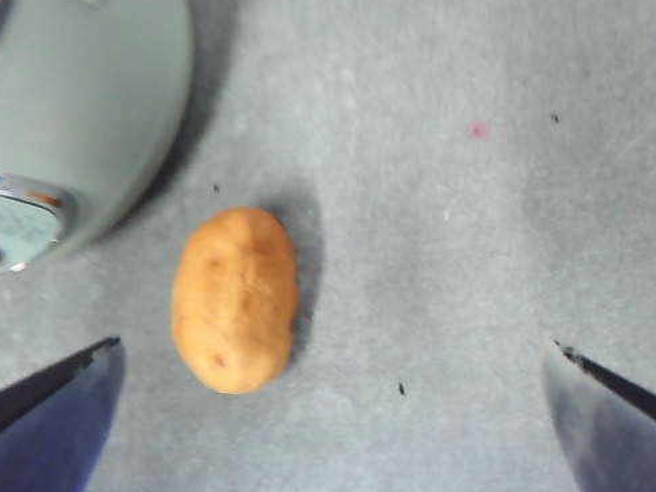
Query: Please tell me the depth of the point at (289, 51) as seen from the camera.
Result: 36.8 cm
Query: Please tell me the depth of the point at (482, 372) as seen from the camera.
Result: 28.0 cm
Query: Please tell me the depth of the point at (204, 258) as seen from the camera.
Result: 30.1 cm
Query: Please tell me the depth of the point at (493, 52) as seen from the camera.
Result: 30.7 cm
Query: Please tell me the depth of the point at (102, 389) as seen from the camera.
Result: 11.5 cm
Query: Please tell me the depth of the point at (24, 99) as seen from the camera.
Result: 29.1 cm
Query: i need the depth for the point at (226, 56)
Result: 39.0 cm
